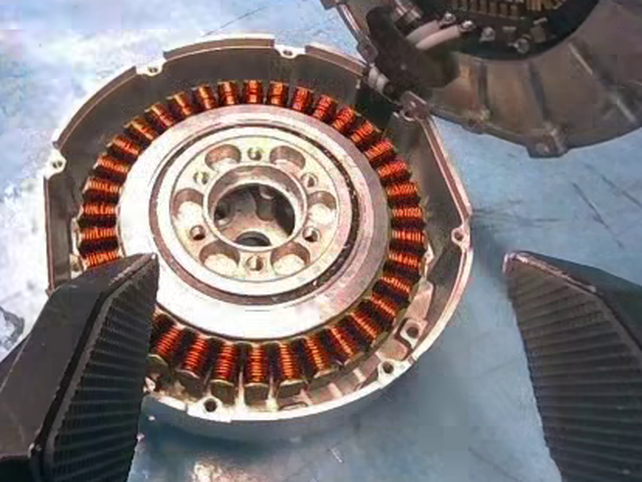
In this image, the depth of the spot at pixel (317, 36) is roughly 201 millimeters.
The distance from the camera to the spot at pixel (512, 405) comes out to 153 millimeters.
The distance between the lens and the spot at pixel (225, 378) is 119 millimeters.
In camera coordinates, the spot at pixel (214, 335) has a depth of 123 millimeters.
The actual distance between the spot at pixel (579, 141) and the spot at pixel (456, 354) is close to 62 millimeters.
Between the spot at pixel (521, 279) and the spot at pixel (456, 354), the one that lies farther from the camera is the spot at pixel (456, 354).
